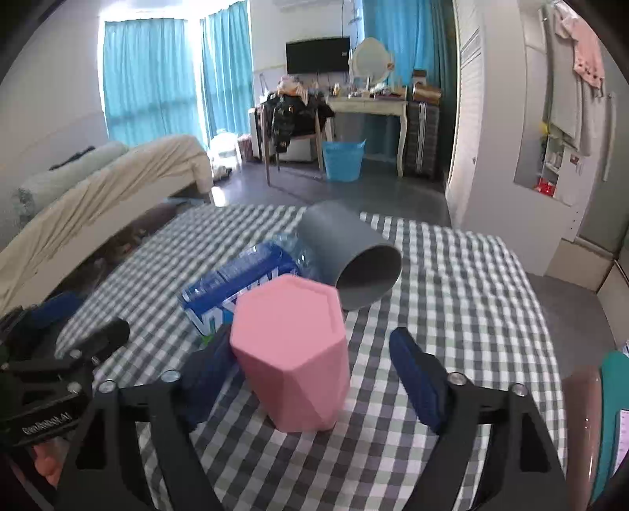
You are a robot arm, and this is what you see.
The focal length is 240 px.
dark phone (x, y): Dark phone not found
checkered tablecloth in view: Yes
farther from lens, the pink faceted cup or pixel <120, 160>: Pixel <120, 160>
the grey cup depth: 176 mm
